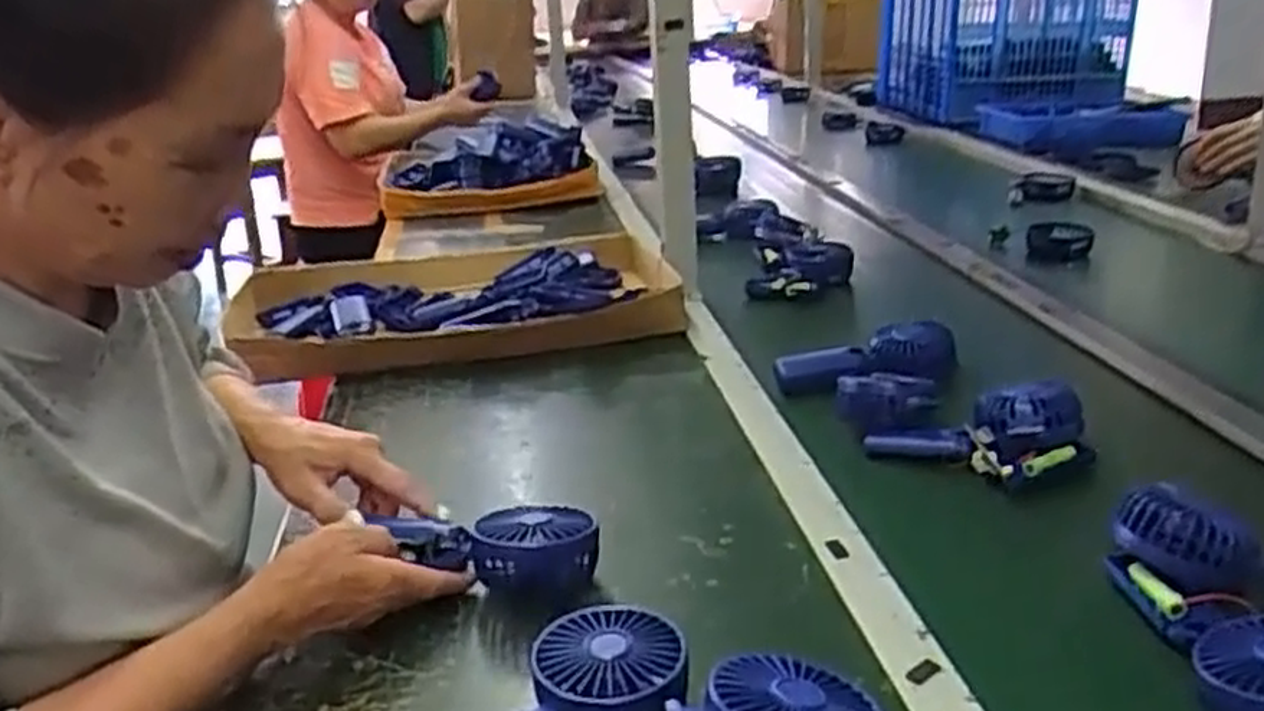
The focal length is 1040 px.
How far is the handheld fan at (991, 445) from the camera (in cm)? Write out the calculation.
Edges: (868, 456), (1080, 399)
Real span ≈ 18.7 cm
Apparent span = sqrt((1080 - 868)^2 + (456 - 399)^2) = 220 px
Depth = focal length * real span / apparent span = 1040 * 18.7 / 220 = 88.4 cm
